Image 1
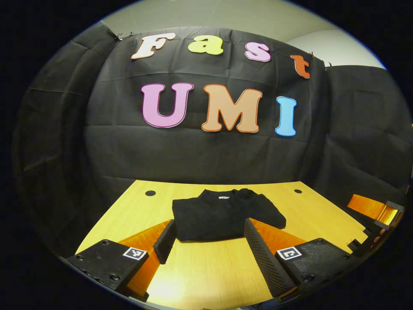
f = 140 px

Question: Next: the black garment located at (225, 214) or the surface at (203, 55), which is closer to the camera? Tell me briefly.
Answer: The black garment located at (225, 214) is closer to the camera.

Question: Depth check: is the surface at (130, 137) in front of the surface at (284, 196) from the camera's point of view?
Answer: No.

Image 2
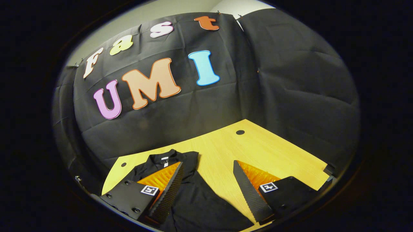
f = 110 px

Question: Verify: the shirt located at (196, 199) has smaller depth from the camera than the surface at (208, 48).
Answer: Yes.

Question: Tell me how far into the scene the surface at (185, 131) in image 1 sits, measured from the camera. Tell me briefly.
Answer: 76.7 cm from the camera.

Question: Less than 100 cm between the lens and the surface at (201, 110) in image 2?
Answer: Yes.

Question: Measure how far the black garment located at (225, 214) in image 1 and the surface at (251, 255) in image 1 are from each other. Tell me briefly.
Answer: approx 22.0 cm

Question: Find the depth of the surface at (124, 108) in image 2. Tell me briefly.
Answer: Estimated at 57.3 cm.

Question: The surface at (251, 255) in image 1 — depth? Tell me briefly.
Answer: 26.2 cm.

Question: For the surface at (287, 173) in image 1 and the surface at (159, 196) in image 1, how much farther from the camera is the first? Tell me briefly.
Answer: Roughly 27.4 cm.

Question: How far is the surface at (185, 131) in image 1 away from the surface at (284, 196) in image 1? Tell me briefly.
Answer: Approximately 68.1 cm.

